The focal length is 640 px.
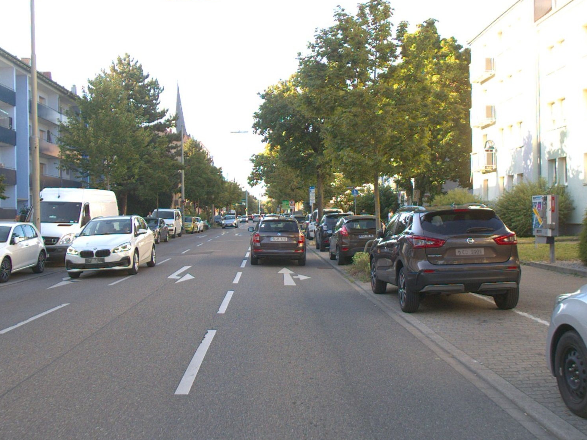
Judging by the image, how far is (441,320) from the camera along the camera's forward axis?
9.17 meters

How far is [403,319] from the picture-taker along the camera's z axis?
9.40m

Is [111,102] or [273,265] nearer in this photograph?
[273,265]

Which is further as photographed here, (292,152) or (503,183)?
(503,183)

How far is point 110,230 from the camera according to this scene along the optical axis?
62.3 ft

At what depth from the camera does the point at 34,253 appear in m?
18.0

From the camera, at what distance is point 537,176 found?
110ft

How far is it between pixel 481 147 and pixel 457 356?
120 feet

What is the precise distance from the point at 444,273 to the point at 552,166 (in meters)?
26.1

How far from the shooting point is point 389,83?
54.5 feet

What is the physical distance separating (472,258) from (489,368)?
334 cm

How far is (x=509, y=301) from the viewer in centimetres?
1003

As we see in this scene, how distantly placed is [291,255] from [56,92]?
43765mm

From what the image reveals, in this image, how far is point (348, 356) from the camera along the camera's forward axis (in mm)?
6933

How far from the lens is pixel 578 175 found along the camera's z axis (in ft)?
97.5

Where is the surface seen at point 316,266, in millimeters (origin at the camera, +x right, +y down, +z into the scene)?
(689, 1352, 19347)

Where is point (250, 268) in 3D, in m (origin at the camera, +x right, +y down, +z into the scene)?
(-1.26, 1.34, 18.41)

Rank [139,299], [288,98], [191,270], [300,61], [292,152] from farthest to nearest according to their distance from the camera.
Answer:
[292,152]
[288,98]
[191,270]
[300,61]
[139,299]

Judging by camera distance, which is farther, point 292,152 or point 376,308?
point 292,152

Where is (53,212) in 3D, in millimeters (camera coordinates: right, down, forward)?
(-8603, -255, 22664)

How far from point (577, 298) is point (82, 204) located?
1969cm

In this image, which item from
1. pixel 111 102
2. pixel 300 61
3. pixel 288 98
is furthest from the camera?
pixel 288 98

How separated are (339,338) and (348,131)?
7886 mm
